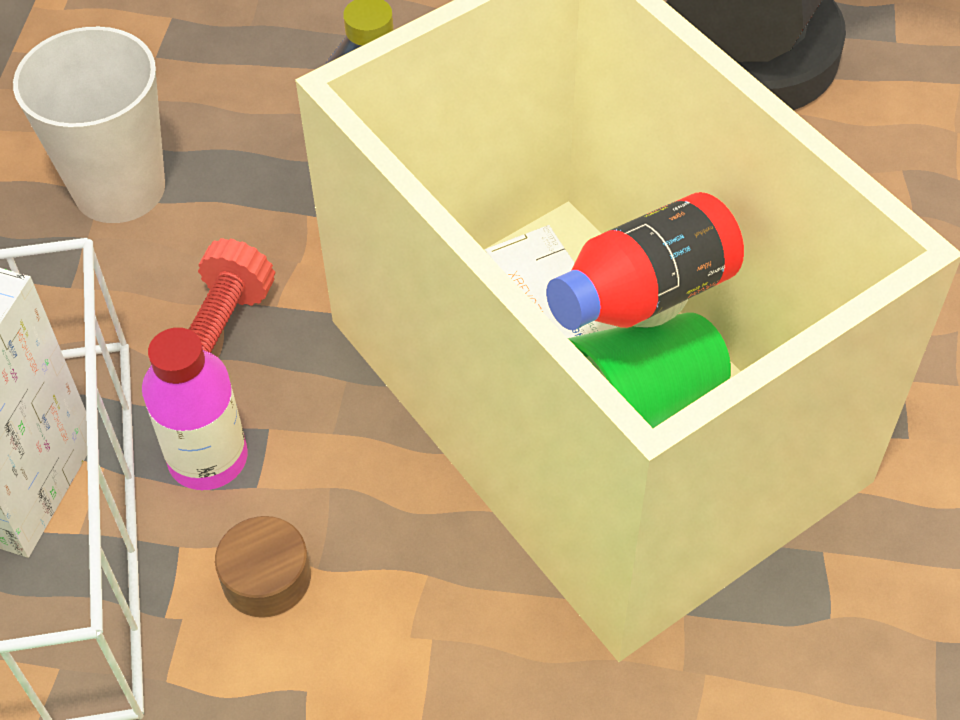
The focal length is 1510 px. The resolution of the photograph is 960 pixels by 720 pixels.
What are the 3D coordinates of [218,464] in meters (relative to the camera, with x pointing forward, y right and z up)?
(0.910, -0.157, -0.063)

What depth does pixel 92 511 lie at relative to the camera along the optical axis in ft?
2.598

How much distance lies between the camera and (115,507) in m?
0.854

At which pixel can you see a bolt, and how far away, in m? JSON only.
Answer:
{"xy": [229, 285], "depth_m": 0.979}

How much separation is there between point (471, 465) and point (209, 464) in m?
0.157

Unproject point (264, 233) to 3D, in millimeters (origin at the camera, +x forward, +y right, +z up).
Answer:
(1046, -149, 87)

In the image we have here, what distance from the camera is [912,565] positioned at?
0.893 metres

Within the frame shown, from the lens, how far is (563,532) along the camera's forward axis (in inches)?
32.56

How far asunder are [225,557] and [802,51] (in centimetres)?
55.3

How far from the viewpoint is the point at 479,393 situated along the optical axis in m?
0.828

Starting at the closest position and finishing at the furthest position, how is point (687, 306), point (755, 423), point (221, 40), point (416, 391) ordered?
point (755, 423) → point (416, 391) → point (687, 306) → point (221, 40)

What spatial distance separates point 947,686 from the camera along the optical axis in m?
0.849

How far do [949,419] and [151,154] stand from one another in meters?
0.549

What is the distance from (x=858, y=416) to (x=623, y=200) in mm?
242

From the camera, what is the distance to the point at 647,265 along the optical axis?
807 mm

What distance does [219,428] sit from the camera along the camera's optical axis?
0.885m

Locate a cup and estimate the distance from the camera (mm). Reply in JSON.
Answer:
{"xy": [90, 89], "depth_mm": 1040}

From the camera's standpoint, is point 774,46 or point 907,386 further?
point 774,46

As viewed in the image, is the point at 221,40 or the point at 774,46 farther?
the point at 221,40
